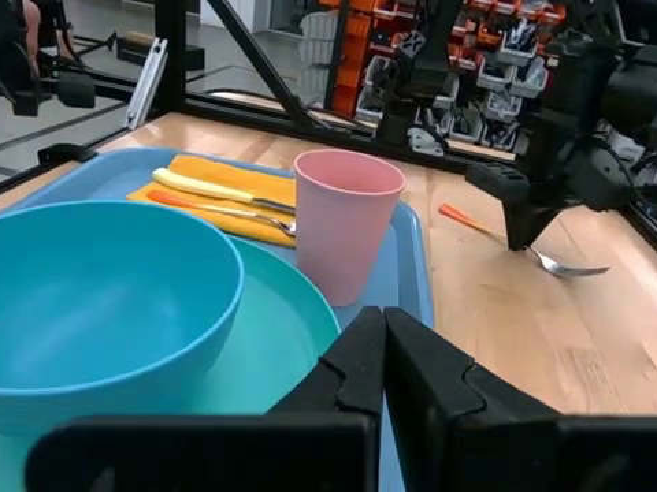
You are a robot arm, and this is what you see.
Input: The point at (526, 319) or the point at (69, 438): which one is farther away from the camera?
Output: point at (526, 319)
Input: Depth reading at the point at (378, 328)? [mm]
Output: 89
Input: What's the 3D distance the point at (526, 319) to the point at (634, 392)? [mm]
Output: 94
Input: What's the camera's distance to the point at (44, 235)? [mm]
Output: 255
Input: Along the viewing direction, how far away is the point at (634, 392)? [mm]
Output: 326
